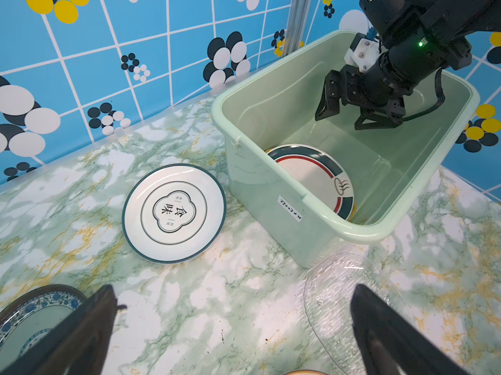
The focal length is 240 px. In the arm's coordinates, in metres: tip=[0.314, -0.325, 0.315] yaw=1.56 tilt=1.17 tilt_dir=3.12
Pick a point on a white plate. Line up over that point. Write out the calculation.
White plate: pixel (174, 213)
Where the gripper would land: (222, 353)
Gap right in the image: about -0.090 m
Gap up in the image: about 0.192 m
Image right, in the arm's axes = (cos(yaw), sin(yaw)) = (cos(1.56), sin(1.56)) = (0.011, 1.000)
Image up, in the arm's axes = (-sin(yaw), cos(yaw)) = (-1.000, 0.011)
Move = gap right * image right + gap up * image up = -0.090 * (0.011, 1.000) + 0.192 * (-1.000, 0.011) = (-0.193, -0.088) m
Target = tip + move = (0.314, -0.325) + (-0.193, -0.088) = (0.121, -0.413) m
Length of the move = sqrt((-0.193)^2 + (-0.088)^2) = 0.212 m
Lined up before moving (within 0.02 m)? 0.212 >= 0.02, so no
